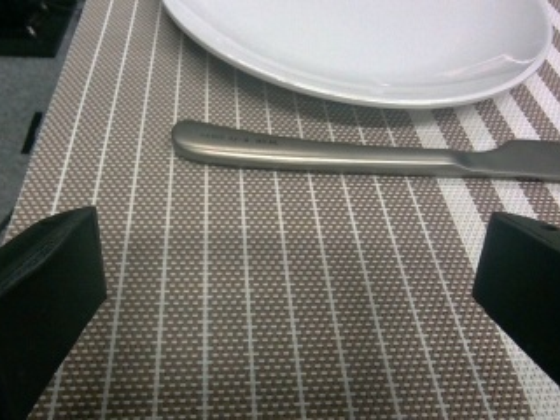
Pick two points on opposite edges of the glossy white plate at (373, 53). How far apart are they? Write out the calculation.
True size: about 14.7 cm
Opposite edges: (214, 54), (545, 54)
Size in the image = 545 - 214 = 331 px
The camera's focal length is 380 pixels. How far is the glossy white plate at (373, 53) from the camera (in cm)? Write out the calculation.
Distance = focal length * true size / size in the image = 380 * 14.7 / 331 = 16.9 cm
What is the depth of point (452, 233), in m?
0.134
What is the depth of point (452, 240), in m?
0.133
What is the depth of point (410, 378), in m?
0.106
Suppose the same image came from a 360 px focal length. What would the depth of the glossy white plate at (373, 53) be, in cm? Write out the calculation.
Distance = focal length * true size / size in the image = 360 * 14.7 / 331 = 16.0 cm
